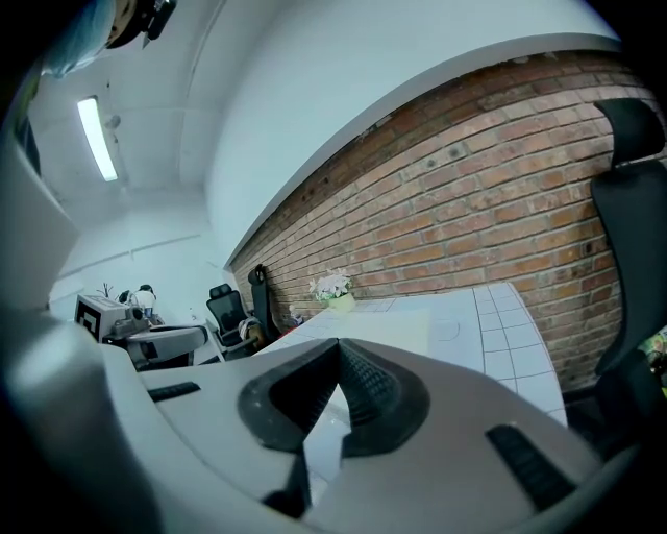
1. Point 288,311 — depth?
Point 288,311 has a depth from the camera of 4.5 feet.
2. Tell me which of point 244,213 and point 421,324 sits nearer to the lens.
Of point 244,213 and point 421,324, the camera is closer to point 421,324.
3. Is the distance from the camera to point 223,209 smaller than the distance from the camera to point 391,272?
no
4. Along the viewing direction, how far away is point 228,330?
The distance between the lens and point 228,330 is 6.6 feet.
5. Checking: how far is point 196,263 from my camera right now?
In this image, the depth of point 196,263 is roughly 7.2 feet.
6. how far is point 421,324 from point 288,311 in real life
A straight line from point 288,311 to point 421,324 would be 4.3 feet long.
